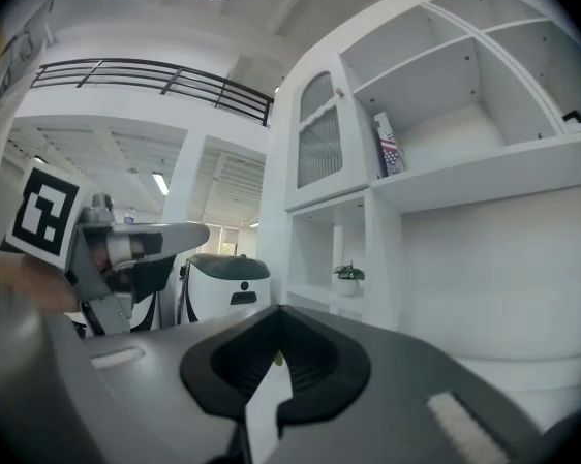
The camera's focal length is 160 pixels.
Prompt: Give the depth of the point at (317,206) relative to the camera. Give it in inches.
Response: Roughly 16.6 inches.

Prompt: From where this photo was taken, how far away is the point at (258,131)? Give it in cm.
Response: Roughly 186.7 centimetres.

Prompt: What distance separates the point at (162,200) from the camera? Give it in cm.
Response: Roughly 367.2 centimetres.

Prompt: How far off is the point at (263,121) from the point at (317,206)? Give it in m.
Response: Roughly 2.444 metres.

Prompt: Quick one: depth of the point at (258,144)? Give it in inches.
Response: Roughly 72.9 inches.

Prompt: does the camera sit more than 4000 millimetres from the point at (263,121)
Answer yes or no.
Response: No.

